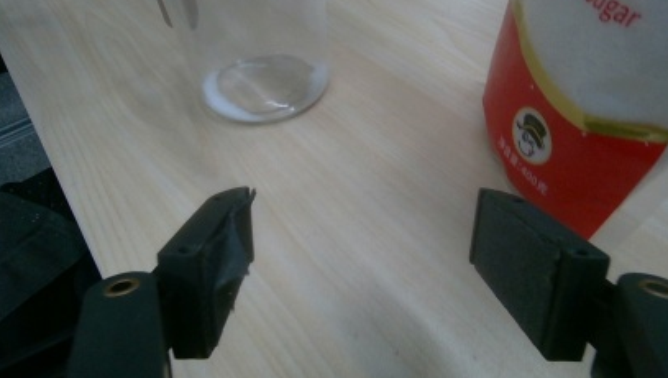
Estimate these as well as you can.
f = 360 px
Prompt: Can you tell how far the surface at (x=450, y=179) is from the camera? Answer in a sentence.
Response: The depth is 17.5 centimetres.

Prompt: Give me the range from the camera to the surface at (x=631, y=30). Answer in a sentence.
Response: That's 9.4 centimetres.

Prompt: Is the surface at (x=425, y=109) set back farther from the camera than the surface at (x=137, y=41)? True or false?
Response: False

